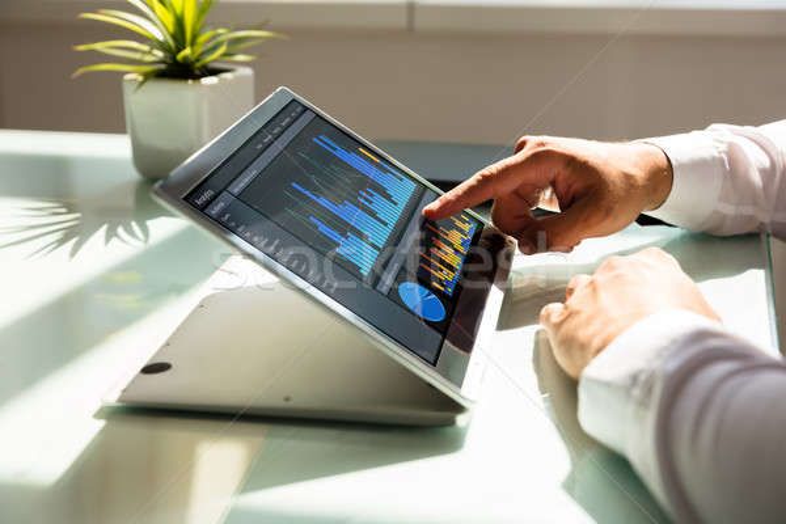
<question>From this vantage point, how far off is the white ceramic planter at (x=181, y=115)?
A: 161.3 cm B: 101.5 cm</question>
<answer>B</answer>
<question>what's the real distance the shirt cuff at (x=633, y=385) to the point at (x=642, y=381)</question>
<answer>0.6 cm.</answer>
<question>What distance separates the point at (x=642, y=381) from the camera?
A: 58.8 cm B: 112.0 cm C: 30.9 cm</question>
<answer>A</answer>
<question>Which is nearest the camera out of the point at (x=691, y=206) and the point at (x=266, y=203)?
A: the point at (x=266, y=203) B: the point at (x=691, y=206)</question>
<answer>A</answer>
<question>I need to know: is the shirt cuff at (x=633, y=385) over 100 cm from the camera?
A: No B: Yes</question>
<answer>A</answer>
